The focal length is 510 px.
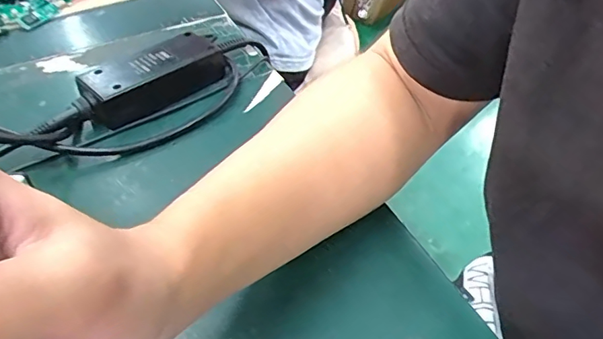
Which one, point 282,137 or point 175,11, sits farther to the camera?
point 175,11

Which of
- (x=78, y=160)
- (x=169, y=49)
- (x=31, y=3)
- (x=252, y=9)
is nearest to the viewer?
(x=78, y=160)

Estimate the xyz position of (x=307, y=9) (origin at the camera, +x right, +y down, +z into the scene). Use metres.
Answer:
(0.011, -0.276, 0.887)

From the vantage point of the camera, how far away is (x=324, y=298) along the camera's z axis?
11.50 inches

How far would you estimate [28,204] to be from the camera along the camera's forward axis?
16.2cm

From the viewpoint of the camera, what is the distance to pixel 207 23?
546 millimetres

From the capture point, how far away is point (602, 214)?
0.260 m

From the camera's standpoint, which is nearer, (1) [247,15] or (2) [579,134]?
(2) [579,134]

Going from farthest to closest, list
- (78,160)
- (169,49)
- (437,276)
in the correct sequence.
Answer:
(169,49) > (78,160) > (437,276)

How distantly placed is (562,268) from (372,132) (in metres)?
0.130

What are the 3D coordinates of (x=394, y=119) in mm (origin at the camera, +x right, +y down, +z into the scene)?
(58, -31, 318)

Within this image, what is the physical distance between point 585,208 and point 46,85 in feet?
1.483

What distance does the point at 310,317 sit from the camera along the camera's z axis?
285 millimetres

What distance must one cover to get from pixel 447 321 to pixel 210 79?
0.958 feet

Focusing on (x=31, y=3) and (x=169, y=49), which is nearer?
(x=169, y=49)

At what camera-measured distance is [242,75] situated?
467 mm

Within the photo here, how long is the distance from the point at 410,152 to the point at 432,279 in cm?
8.1

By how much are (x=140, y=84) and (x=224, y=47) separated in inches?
3.89

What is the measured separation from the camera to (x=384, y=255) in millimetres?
312

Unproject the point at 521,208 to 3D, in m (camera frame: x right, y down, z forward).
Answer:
(0.124, 0.022, 0.288)

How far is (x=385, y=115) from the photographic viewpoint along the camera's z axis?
314 millimetres

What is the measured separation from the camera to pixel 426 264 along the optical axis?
0.308 m

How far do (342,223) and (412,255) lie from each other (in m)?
0.050
